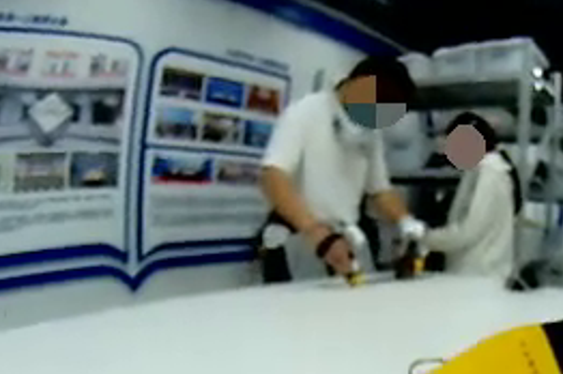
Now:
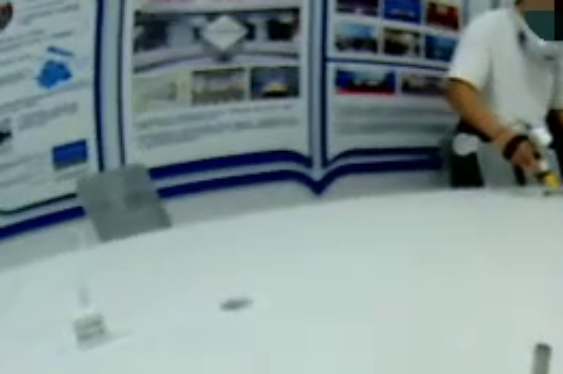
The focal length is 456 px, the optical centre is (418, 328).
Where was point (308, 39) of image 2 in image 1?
[130, 124]
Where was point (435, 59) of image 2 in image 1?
[251, 145]
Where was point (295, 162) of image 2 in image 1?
[111, 257]
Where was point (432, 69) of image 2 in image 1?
[248, 156]
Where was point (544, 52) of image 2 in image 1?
[358, 140]
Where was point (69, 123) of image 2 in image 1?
out of view
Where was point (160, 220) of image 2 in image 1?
out of view
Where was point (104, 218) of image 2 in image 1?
out of view
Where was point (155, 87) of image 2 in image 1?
out of view
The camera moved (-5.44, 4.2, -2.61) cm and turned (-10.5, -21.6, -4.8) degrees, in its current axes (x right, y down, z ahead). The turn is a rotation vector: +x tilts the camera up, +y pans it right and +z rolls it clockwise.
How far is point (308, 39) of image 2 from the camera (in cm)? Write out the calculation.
In image 1: (130, 124)
Lens distortion: too large to triangulate
Depth ~ 192.8 cm
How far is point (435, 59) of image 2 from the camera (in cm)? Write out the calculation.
In image 1: (251, 145)
Lens distortion: too large to triangulate
Depth ~ 238.8 cm
